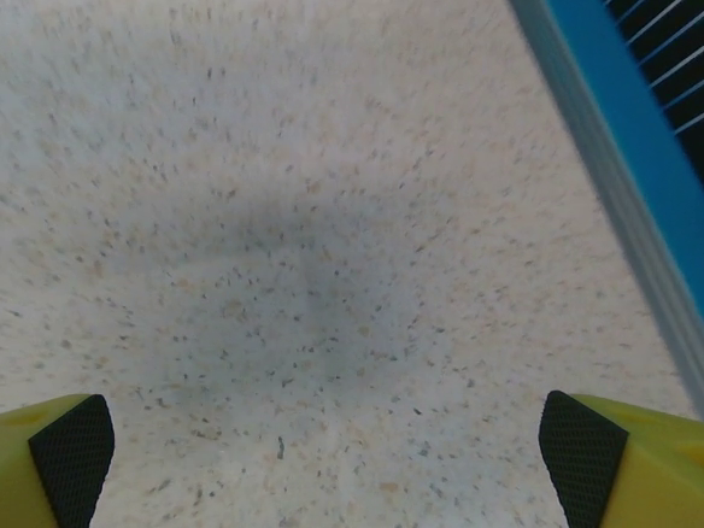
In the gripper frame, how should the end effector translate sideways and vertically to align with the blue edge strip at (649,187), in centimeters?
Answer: right 19.5 centimeters, down 2.1 centimeters
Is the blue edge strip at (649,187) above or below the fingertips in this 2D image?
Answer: above
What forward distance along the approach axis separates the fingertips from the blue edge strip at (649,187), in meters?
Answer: around 0.199 meters
